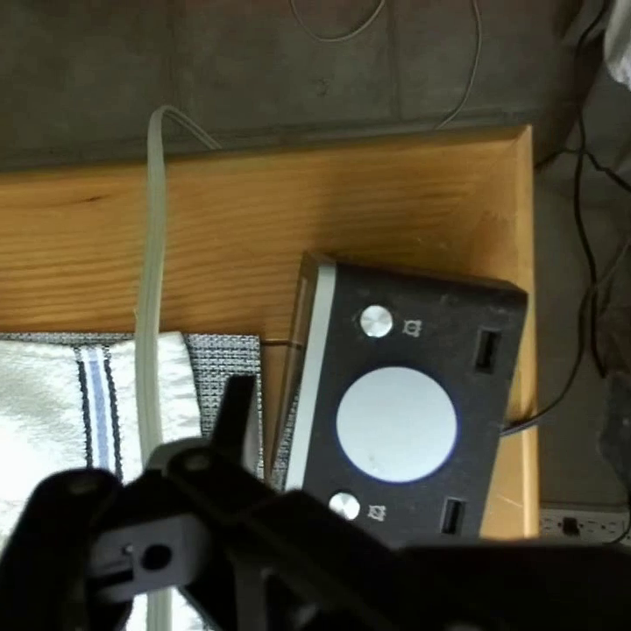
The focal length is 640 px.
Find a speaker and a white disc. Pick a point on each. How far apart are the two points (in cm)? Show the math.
Speaker: pixel (407, 334), depth ~ 21.1 cm
White disc: pixel (395, 419), depth ~ 21.4 cm
Offset in the image plane ~ 2.9 cm
Depth offset = 21.4 - 21.1 = 0.3 cm
Distance = sqrt(offset in the image plane**2 + depth offset**2) = sqrt(2.9**2 + 0.3**2) = 2.9 cm
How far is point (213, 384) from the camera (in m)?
0.293
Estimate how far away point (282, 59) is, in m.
0.911
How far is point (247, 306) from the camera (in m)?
0.286
